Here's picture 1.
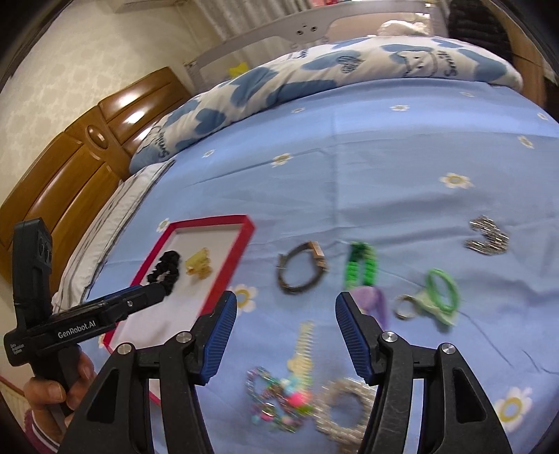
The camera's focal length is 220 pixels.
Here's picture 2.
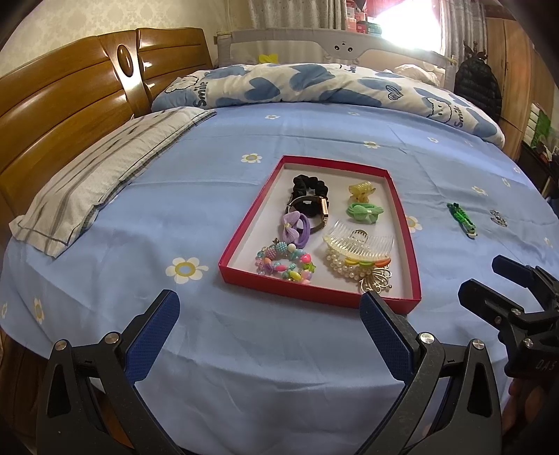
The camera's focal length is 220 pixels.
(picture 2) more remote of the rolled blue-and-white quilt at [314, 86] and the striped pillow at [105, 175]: the rolled blue-and-white quilt
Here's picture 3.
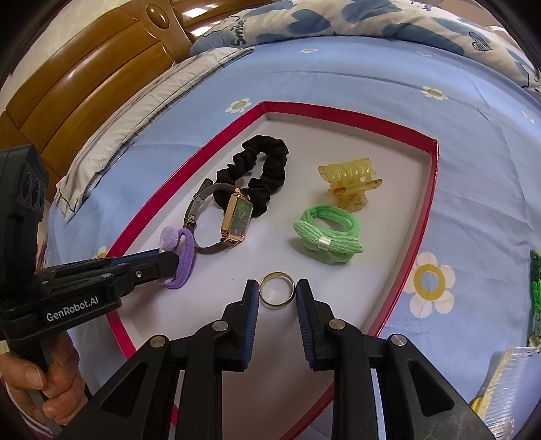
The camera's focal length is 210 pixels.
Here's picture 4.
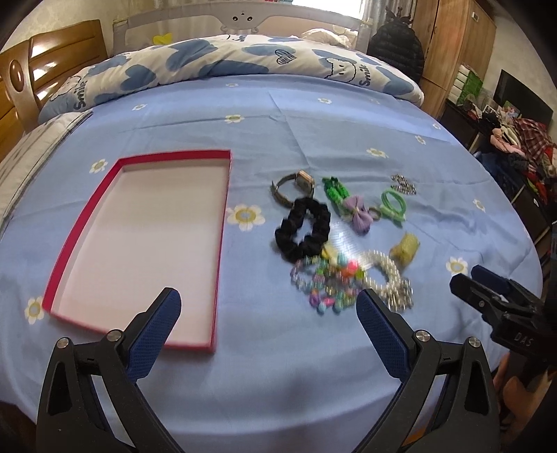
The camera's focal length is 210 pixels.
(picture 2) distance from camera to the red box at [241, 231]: 25.7cm
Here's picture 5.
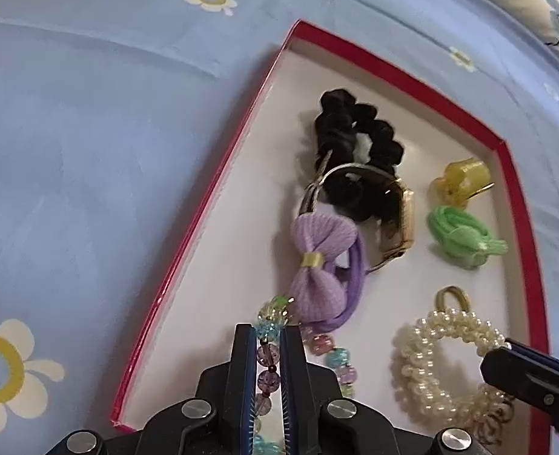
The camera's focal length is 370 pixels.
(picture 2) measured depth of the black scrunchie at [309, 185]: 34.8cm
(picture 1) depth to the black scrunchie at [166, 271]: 33.1cm
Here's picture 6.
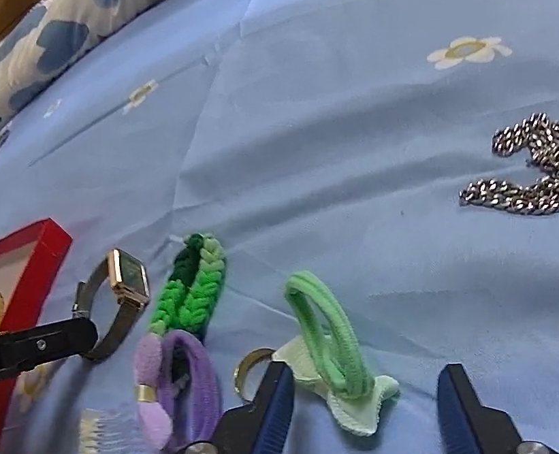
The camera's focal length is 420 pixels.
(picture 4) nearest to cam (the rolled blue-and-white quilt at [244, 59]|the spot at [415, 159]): the spot at [415, 159]
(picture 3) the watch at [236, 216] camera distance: 14.6cm
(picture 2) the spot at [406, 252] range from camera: 23.0cm
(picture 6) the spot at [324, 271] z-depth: 16.6cm
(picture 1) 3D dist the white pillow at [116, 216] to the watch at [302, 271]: 70.1cm
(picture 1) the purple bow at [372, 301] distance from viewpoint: 16.5cm
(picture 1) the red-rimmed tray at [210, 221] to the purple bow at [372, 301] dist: 28.7cm
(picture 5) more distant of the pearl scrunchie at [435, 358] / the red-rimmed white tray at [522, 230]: the red-rimmed white tray
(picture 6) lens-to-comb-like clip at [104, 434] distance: 16.9cm
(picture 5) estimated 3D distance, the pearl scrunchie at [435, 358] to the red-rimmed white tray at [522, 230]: 13.5cm
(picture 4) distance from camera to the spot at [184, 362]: 14.7cm
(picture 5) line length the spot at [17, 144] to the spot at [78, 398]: 12.4cm
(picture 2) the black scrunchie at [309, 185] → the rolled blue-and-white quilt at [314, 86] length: 68.0cm
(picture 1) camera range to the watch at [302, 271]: 24.2cm
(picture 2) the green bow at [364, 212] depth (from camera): 28.0cm
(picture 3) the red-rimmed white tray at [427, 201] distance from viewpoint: 11.2cm
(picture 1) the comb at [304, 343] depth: 18.5cm
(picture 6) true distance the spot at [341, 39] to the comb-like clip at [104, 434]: 28.6cm
